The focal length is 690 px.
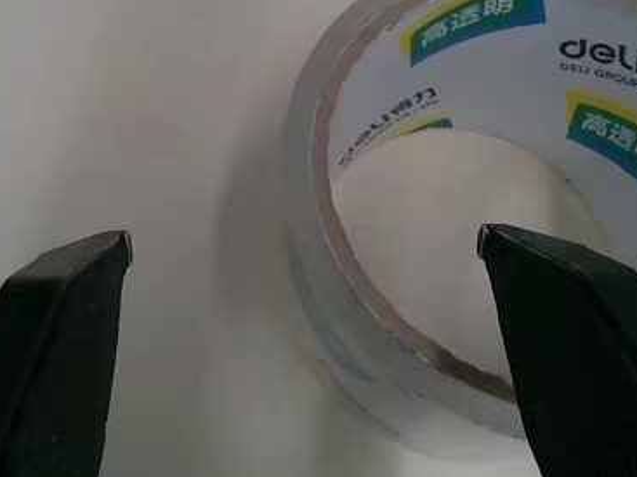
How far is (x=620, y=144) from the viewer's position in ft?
0.480

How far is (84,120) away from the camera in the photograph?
16.1 cm

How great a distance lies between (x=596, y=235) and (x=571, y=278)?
0.294 ft

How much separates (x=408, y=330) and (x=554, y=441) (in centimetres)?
2.7

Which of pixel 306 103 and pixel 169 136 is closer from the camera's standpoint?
pixel 306 103

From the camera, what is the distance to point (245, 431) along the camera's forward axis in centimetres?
13.5

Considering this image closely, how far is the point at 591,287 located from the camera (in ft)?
0.244

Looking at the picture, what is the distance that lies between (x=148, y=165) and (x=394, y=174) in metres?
0.057

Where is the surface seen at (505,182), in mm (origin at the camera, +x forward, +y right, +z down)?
(161, 43, -13)

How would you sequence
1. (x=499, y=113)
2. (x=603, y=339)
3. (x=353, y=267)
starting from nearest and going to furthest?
(x=603, y=339), (x=353, y=267), (x=499, y=113)

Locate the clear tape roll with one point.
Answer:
(549, 153)

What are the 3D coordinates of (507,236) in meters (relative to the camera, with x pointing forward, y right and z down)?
(0.098, 0.027, 0.000)

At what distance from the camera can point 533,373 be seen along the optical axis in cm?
8.9

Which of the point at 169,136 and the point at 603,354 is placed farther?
the point at 169,136

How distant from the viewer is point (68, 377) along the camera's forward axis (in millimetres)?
72

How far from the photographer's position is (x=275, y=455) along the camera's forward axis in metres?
0.134

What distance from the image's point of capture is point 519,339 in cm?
9.3

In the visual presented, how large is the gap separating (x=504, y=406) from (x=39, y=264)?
66 millimetres
